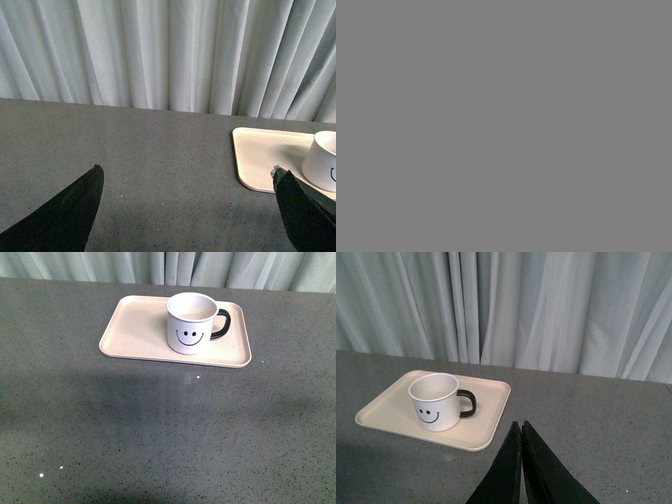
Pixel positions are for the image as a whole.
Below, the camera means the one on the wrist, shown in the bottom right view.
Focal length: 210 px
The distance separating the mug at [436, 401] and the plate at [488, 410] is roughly 14.3 cm.
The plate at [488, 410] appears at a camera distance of 48.4 cm.
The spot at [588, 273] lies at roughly 47.7 cm from the camera.
